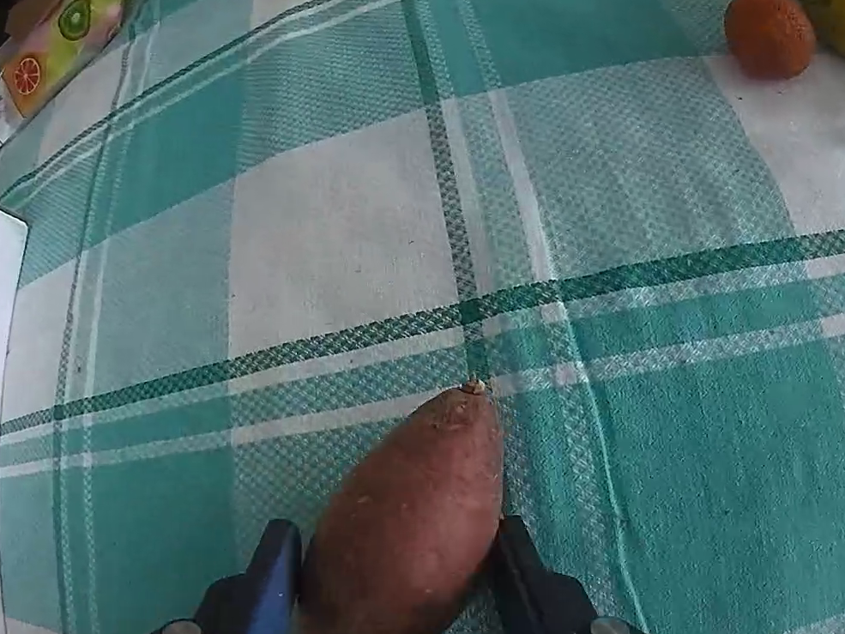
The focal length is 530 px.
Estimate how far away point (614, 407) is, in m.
0.121
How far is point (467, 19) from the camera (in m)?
0.162
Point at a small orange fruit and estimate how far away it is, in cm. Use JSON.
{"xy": [771, 40], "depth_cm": 10.1}
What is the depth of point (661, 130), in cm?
12.8
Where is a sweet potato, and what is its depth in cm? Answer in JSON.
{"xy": [400, 543], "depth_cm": 10.0}
